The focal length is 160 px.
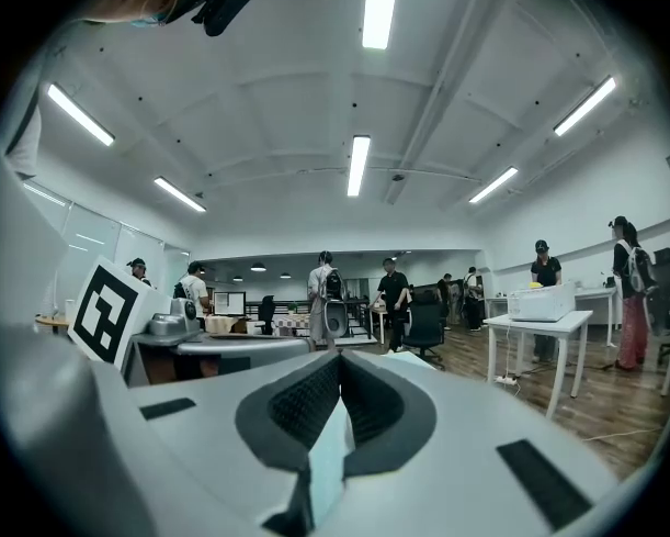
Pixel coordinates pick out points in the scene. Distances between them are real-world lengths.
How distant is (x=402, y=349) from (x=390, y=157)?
3.596 metres

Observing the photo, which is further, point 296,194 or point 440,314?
point 296,194

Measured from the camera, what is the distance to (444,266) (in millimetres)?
4789

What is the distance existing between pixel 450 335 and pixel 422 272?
2.949 metres

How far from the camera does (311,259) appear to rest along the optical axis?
17.114ft

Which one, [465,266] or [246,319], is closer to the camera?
[246,319]

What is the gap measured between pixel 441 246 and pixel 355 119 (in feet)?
11.241

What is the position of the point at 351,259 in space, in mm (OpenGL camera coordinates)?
(546, 294, -5465)

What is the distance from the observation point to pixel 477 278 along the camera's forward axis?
3.898 metres

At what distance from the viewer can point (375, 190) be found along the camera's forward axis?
3625 millimetres

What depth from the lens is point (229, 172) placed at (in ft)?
9.353

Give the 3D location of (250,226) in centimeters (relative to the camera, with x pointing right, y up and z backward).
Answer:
(-208.3, 102.8, -378.6)

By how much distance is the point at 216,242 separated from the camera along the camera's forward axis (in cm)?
374.1

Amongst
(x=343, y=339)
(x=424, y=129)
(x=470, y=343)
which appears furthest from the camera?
(x=343, y=339)

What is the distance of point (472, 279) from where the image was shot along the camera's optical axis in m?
3.885

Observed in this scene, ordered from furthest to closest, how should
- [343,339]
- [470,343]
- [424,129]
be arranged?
[343,339] > [470,343] > [424,129]

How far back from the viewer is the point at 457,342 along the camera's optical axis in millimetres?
2698

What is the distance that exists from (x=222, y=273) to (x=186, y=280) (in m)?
3.301

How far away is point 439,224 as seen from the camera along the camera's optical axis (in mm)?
3837

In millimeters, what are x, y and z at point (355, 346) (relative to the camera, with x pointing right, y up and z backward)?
(424, -1611, -3203)

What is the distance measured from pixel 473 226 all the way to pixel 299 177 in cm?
476.7

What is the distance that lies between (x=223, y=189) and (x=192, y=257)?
195.2 cm

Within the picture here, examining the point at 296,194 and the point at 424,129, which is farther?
the point at 296,194
